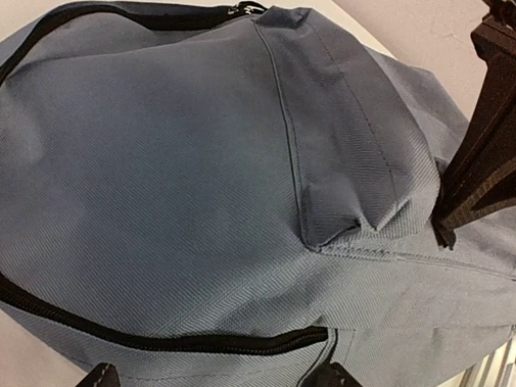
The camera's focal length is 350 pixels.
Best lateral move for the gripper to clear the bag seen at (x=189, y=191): right.
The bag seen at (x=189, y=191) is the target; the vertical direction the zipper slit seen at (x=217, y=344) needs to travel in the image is up.
